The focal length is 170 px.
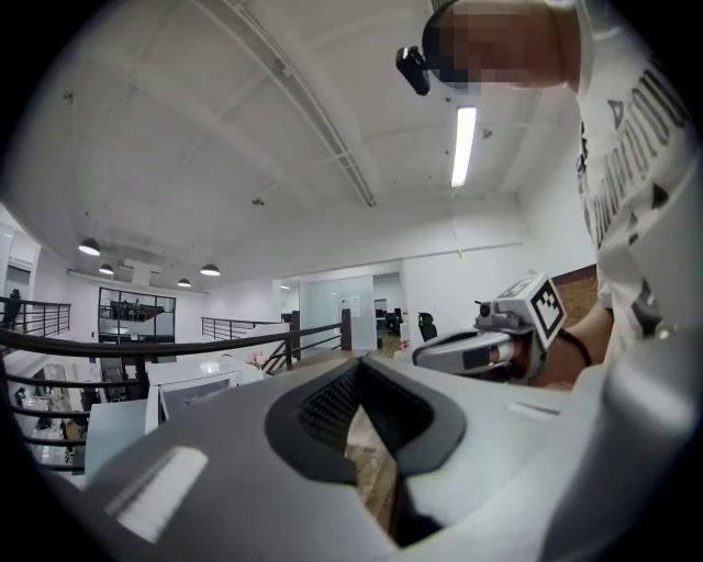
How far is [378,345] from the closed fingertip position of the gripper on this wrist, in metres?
5.295

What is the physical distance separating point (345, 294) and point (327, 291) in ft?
2.114

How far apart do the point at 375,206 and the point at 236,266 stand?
4.639m

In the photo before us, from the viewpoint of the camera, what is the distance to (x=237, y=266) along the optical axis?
4719 mm

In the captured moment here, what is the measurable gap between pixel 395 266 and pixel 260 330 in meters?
3.833

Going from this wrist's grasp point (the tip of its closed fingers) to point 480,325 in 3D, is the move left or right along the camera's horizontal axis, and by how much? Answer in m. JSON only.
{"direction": "right", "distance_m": 0.175}

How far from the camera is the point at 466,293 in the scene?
8.222 ft

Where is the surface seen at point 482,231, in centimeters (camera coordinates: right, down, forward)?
(234.6, -83.9, 247.5)

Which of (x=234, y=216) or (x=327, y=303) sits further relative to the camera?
(x=327, y=303)

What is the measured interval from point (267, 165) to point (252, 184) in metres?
0.733

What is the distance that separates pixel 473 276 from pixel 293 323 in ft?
12.785

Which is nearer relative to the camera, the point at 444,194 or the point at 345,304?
the point at 444,194

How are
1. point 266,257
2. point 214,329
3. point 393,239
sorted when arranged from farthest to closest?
point 214,329 → point 266,257 → point 393,239

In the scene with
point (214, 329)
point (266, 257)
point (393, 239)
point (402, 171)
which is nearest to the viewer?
point (402, 171)

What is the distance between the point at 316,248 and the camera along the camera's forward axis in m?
3.683

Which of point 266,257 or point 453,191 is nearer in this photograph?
point 453,191

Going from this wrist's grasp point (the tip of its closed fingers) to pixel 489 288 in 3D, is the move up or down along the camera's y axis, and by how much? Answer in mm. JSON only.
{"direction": "down", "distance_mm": 133}

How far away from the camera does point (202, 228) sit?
11.838 feet

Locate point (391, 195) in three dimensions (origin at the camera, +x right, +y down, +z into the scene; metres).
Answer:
(0.802, -1.697, 3.177)

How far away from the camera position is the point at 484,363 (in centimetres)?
13.3

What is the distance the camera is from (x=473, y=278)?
2481mm

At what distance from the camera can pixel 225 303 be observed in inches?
196.19

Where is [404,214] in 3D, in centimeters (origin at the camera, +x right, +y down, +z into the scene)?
(102.1, -124.2, 305.9)

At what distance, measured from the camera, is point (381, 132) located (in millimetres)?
1779

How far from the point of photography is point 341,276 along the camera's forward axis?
17.386 ft

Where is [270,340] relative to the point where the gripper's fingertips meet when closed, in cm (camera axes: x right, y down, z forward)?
(-81.0, 56.9, 134.5)

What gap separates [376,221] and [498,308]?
3.314m
